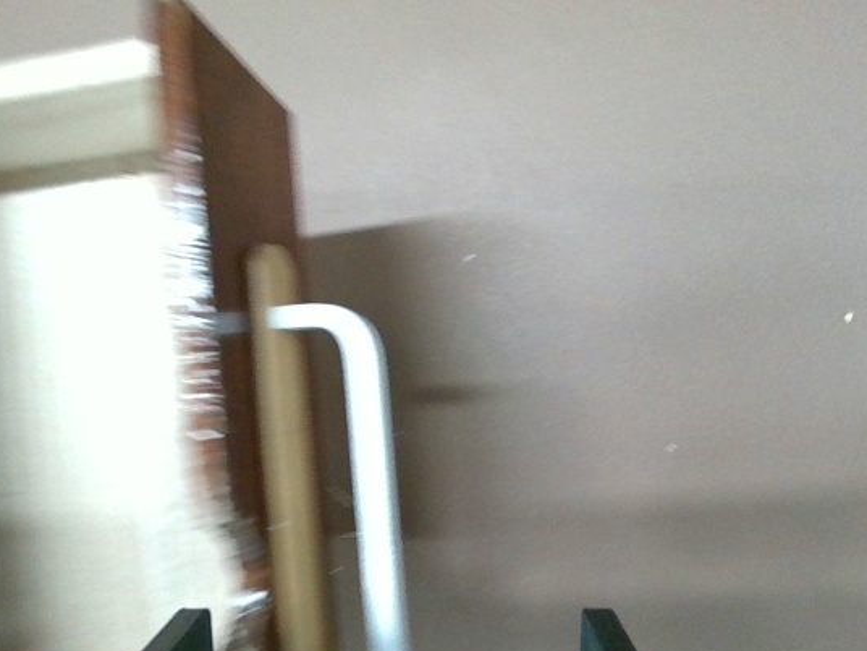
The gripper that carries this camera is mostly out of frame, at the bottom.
Where is the handle at [392, 648] left-right relative to the gripper fingers, and how far (cm)?
left: 0.4 cm
How much further along its pointing direction must the tool tip go to reach the level of the handle at [392, 648]?
A. 1.4 cm
B. 0.8 cm
C. 3.8 cm
D. 2.3 cm
C
In image space from the wrist cam, does the gripper go up or down toward the handle at [392, 648]?
A. down
B. up
A
